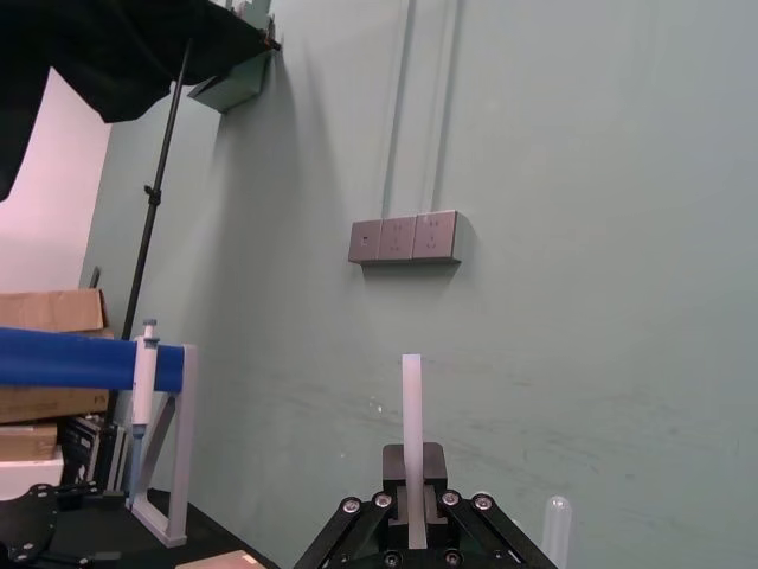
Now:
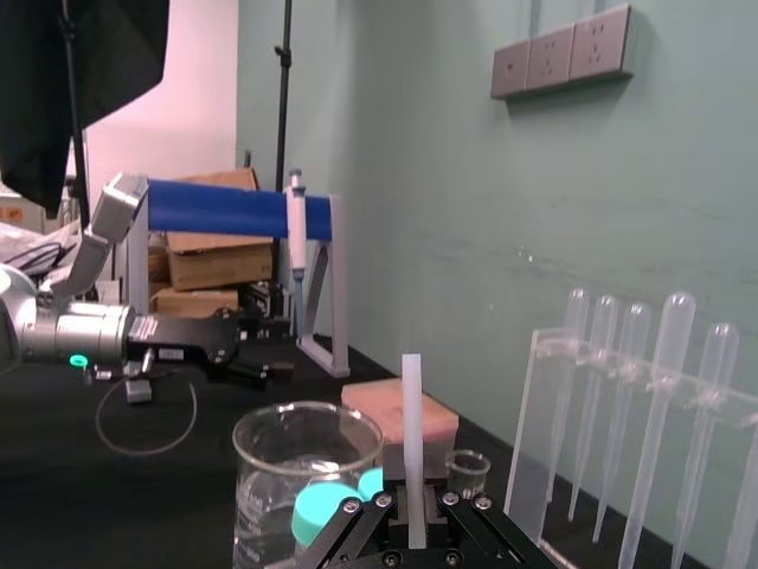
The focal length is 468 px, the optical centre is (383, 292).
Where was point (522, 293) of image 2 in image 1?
[372, 443]
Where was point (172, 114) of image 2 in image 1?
[10, 222]
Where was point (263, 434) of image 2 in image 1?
out of view
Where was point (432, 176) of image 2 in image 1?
[292, 322]
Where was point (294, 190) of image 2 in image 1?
[146, 340]
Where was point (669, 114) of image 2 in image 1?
[488, 297]
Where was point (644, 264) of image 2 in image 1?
[475, 422]
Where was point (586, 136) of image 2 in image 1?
[427, 306]
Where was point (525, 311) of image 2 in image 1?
[374, 462]
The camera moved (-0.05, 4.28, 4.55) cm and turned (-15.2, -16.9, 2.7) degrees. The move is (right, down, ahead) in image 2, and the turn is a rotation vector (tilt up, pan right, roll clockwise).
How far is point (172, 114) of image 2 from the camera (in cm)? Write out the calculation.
Same point in image 1: (10, 222)
Lens distortion: small
Without the rotation = (10, 222) rotated by (15.2, 16.9, -2.7) degrees = (176, 123)
Shift in y = 123 - 114 = 9 px, too small to triangulate
Depth by eye ≈ 251.1 cm
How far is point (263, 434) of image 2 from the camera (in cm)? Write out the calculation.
Same point in image 1: out of view, so can't triangulate
Depth by eye ≈ 32.1 cm
